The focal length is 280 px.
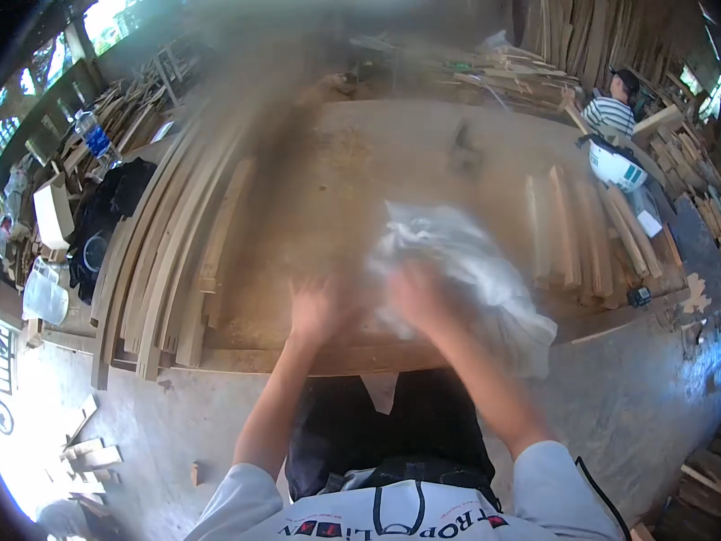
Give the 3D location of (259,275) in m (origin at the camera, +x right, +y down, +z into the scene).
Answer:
(-0.199, 0.009, 0.521)

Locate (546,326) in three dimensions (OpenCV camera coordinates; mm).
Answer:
(321, 98, 399)

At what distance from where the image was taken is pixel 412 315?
0.435m

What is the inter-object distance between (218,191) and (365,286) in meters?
0.373

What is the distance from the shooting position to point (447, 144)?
65.1 centimetres

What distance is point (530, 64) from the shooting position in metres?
1.631

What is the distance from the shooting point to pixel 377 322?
1.569ft

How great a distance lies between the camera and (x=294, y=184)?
0.610 m

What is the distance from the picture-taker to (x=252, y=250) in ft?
1.787

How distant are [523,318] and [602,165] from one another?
0.608 m

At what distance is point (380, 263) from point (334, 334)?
144 mm

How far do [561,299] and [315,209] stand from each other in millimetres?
562

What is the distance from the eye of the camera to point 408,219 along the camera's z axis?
533mm

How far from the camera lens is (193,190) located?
1.740ft

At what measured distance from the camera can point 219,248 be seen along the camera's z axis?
468mm

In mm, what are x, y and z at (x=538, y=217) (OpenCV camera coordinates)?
(399, -123, 528)
